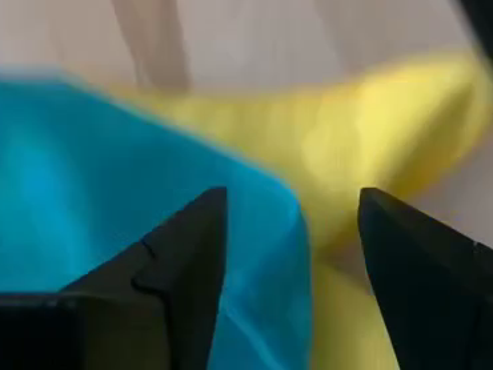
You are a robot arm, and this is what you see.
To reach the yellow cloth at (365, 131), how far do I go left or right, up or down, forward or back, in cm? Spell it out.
two centimetres right, one centimetre up and three centimetres forward
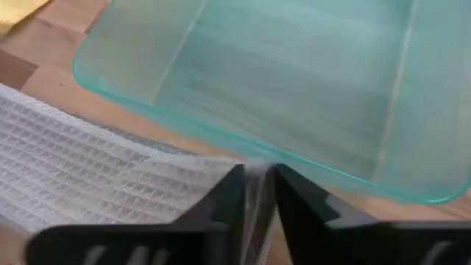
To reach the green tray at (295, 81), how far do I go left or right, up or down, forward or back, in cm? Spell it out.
three centimetres right, three centimetres up and nine centimetres forward
